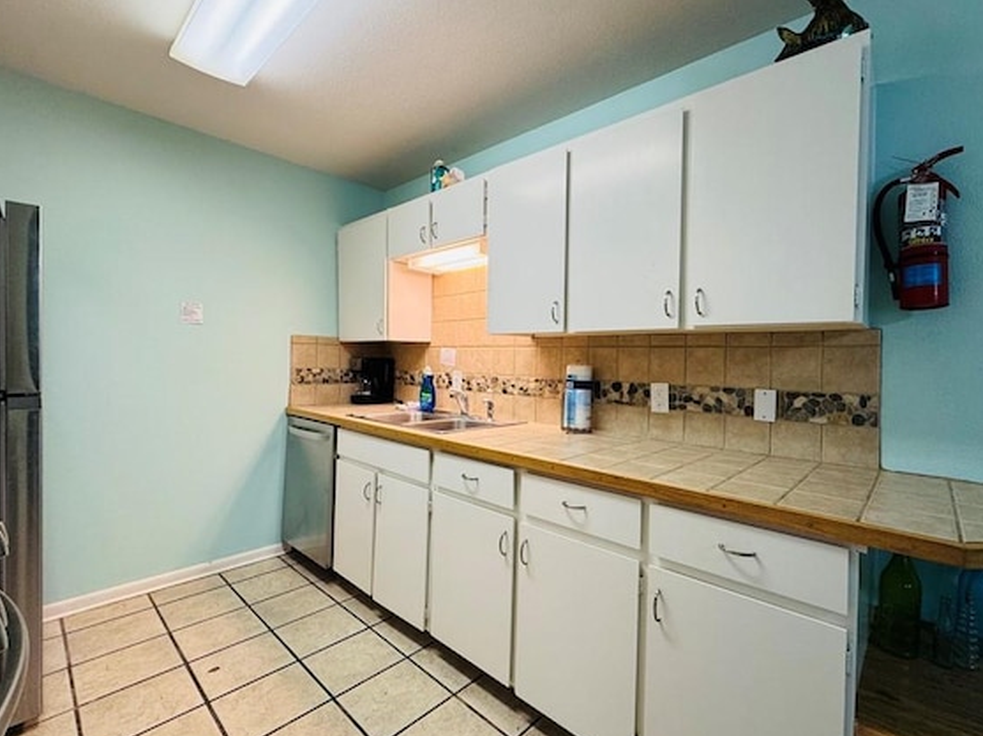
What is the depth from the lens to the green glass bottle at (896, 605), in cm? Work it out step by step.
Opposite edges: (901, 554), (895, 655)
Real size across the view ≈ 27.7 cm
Size in pixels = √((901 − 895)² + (655 − 554)²) = 101 px
Focal length ≈ 460 px
Depth = focal length × real size / size in pixels = 460 × 27.7 / 101 = 126.2 cm
